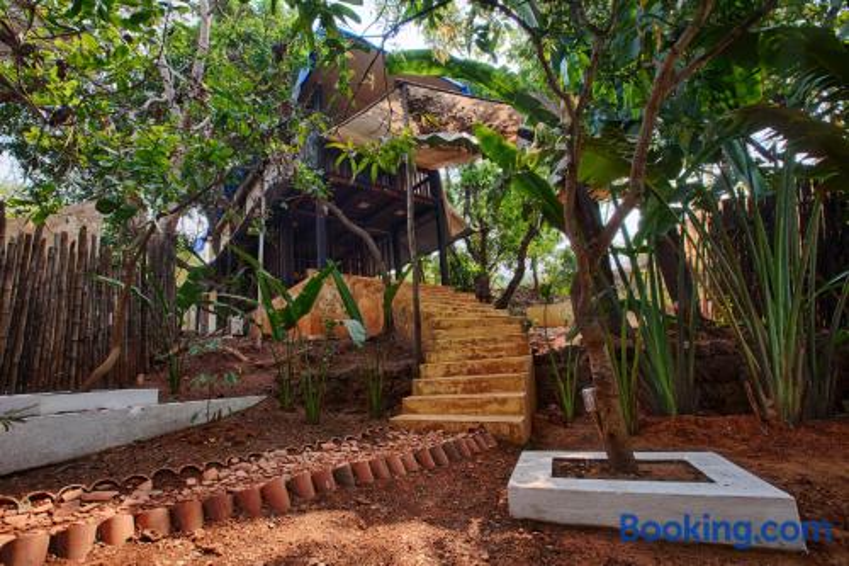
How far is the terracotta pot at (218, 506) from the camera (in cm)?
164.7
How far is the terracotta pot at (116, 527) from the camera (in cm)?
142.6
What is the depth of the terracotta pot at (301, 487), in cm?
190.3
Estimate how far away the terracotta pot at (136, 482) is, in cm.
187.8
